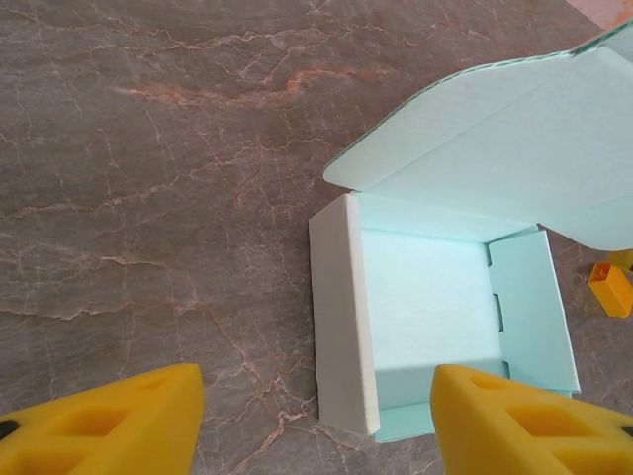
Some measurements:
The left-right offset of the small orange block @ (609, 286) with respect to the end effector is 25 centimeters to the right.
The lateral move that lines the hand up with the paper box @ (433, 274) is 7 centimeters to the right.
The forward distance from the fingertips along the approach axis to the small orange block @ (609, 286) is 21 centimeters.
The distance from the camera to the paper box is 25 centimeters.
